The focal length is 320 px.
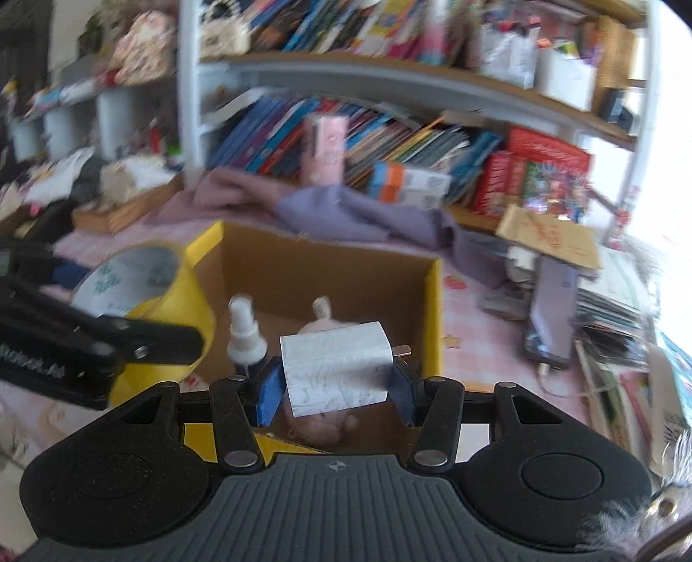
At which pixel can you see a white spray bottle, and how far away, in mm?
(244, 333), 230 mm

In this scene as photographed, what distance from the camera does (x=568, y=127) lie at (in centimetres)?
62.1

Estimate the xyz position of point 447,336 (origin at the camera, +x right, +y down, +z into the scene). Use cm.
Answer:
(14.2, 6.1, 39.0)

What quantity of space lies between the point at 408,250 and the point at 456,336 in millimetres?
211

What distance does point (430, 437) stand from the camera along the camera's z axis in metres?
0.064

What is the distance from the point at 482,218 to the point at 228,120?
2.055 ft

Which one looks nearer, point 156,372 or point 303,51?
point 156,372

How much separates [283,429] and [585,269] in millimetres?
461

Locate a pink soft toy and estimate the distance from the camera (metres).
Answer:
(322,320), 0.287 metres

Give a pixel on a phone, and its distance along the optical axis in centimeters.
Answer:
[552, 311], 36.1 centimeters

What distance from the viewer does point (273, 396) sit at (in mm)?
111

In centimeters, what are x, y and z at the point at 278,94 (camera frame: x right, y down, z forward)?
(-14.1, -47.8, 68.7)

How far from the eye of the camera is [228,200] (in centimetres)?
58.2

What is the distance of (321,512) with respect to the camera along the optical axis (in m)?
0.043

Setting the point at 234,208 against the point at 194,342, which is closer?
the point at 194,342

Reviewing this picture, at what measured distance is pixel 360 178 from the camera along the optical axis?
658mm

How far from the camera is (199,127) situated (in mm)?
612

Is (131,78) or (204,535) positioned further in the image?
(131,78)

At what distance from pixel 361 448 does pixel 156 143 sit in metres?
0.800

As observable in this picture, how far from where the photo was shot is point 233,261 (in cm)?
36.1

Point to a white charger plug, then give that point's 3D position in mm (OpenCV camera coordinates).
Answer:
(335, 368), at (0, 31, 124)
